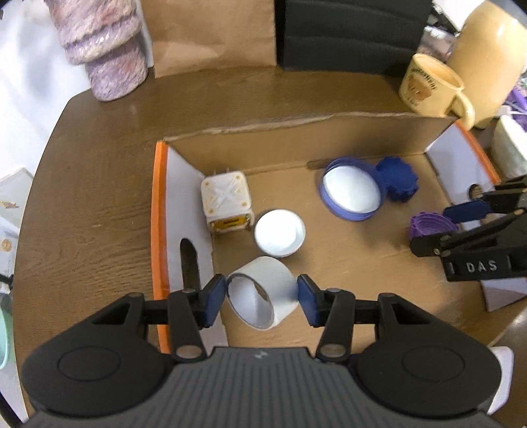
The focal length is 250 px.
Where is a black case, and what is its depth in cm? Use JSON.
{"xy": [352, 29], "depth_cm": 27.9}
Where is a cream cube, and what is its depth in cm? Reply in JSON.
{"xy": [227, 204], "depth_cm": 20.0}
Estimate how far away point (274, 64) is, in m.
0.348
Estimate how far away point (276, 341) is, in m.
0.182
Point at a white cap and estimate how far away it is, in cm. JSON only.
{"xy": [280, 233], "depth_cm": 20.6}
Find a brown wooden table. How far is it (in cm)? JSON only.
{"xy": [98, 164], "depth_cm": 26.8}
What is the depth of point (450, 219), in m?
0.193
